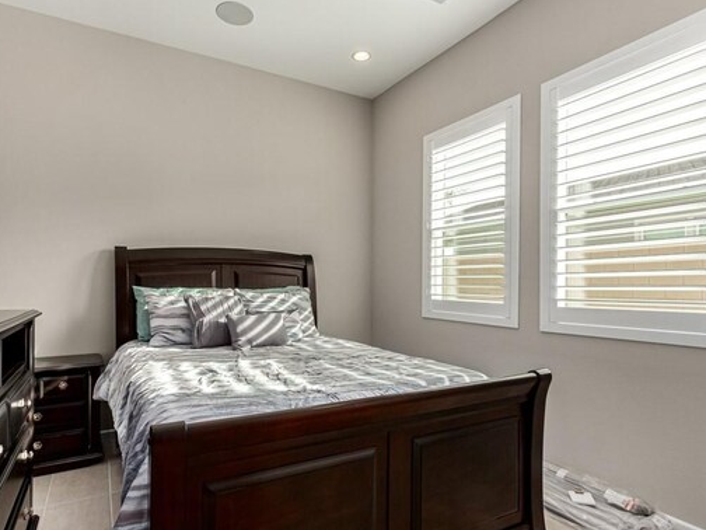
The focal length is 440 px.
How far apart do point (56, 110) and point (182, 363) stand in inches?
87.3

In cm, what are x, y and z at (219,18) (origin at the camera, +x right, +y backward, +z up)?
(-97, -315, 178)

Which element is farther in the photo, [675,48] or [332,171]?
[332,171]

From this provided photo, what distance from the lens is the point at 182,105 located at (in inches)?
140

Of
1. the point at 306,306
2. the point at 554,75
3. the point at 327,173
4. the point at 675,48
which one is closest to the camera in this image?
the point at 675,48

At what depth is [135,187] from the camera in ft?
10.9

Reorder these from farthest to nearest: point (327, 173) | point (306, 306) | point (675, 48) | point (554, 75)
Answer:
point (327, 173) > point (306, 306) > point (554, 75) > point (675, 48)

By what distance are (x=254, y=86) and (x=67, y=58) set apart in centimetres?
143

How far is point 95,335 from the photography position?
3165 millimetres

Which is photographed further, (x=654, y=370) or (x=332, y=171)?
(x=332, y=171)

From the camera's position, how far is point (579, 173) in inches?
104

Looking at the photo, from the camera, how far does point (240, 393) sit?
1.63m

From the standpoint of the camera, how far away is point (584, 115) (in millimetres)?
2630

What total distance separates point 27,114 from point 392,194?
2.98m

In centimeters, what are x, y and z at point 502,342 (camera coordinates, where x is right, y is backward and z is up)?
(102, -308, -54)

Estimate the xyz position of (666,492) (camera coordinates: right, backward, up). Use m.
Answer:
(1.52, -2.22, -1.11)

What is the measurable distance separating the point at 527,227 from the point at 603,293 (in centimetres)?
63

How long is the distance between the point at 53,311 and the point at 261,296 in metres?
1.47

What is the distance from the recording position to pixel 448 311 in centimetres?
354

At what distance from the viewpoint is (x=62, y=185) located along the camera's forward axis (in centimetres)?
308

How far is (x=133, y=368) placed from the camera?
7.33 feet

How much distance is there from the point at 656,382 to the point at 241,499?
2082 mm

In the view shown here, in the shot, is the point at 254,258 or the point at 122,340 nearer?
the point at 122,340
